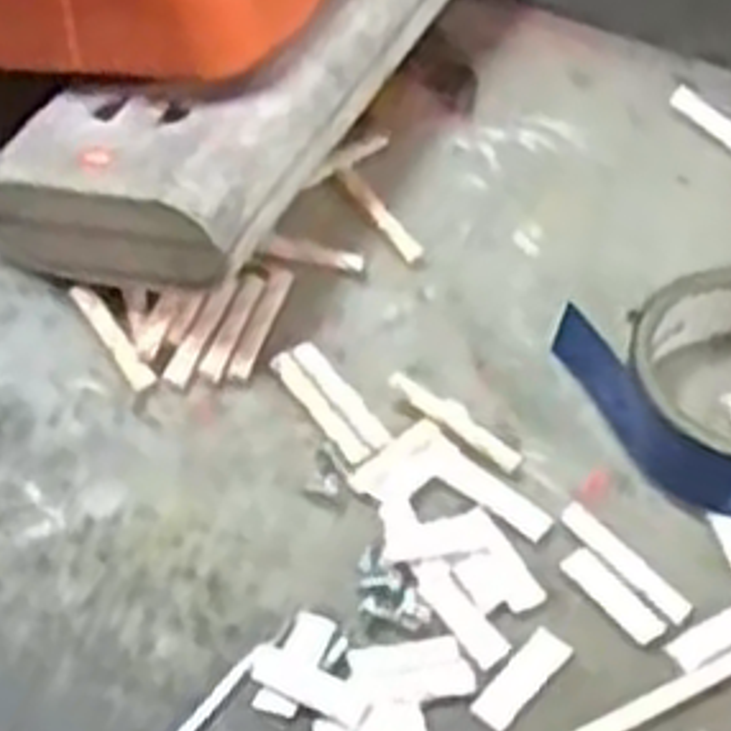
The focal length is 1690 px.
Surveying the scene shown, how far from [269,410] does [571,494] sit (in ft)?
0.21

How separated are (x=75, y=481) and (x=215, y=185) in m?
0.06

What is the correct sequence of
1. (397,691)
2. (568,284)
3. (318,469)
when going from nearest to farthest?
(397,691) < (318,469) < (568,284)

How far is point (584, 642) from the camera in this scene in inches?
12.38

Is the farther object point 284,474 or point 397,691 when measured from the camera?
point 284,474

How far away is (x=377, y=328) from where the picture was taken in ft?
1.18

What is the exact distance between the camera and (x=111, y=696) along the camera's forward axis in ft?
1.00

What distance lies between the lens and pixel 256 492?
1.094 feet

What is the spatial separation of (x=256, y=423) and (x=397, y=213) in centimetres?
6.5

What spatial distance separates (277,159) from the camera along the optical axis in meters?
0.34

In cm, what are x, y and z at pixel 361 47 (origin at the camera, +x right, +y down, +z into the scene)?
(-0.1, -6.8, 36.3)

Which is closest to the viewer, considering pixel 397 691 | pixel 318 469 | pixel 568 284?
pixel 397 691

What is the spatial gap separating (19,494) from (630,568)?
0.12 meters

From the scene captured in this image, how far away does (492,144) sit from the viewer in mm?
393

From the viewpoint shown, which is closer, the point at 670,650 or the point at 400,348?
the point at 670,650

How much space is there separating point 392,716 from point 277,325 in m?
0.09

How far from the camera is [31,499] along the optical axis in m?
0.33

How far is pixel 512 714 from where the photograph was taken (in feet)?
1.00

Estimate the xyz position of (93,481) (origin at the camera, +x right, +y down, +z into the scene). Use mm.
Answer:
(-53, 23, 333)

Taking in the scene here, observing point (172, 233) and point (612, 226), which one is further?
point (612, 226)

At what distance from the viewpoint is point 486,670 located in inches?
12.15

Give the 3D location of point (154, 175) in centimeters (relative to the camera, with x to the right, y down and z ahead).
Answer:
(-4.1, -3.8, 33.6)

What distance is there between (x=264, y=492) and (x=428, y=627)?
4.4 cm
